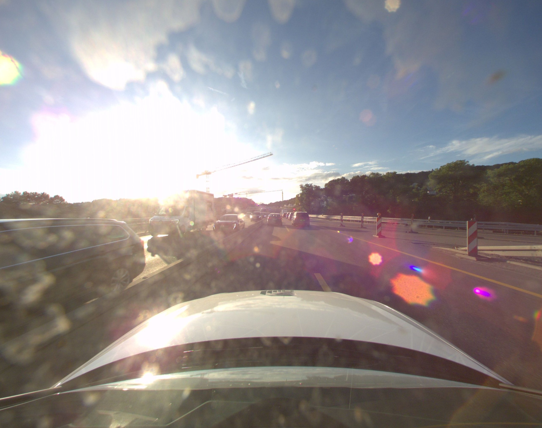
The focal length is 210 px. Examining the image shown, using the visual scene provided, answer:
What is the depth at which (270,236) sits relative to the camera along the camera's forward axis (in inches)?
509

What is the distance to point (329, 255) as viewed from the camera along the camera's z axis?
711 centimetres

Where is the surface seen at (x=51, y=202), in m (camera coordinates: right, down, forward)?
(-84.80, -4.39, 80.75)

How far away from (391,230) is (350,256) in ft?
43.1

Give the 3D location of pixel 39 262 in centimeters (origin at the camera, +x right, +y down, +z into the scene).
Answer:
(-257, 53, 233)

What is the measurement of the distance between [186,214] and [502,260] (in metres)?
15.7

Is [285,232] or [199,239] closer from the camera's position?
[199,239]

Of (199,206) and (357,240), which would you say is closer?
(357,240)

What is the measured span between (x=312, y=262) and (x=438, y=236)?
36.8 feet

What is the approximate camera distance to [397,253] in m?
7.23

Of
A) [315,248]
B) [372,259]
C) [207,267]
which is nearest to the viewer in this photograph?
[207,267]

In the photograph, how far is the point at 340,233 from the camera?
14262 millimetres

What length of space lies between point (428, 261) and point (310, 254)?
348 centimetres

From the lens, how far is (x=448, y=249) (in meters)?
7.76

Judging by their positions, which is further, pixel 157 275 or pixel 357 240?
pixel 357 240

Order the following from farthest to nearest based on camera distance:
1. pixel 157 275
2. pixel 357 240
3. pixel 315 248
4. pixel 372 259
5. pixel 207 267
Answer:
pixel 357 240 > pixel 315 248 > pixel 372 259 > pixel 207 267 > pixel 157 275

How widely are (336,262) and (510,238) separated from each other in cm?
1426

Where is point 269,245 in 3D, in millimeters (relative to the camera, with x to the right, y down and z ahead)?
(-63, 1423, 9541)

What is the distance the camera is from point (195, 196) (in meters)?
15.9

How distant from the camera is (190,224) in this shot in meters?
14.8

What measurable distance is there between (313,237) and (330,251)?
14.2ft

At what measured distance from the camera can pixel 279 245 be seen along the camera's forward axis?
9.32 meters

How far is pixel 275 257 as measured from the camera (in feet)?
22.8
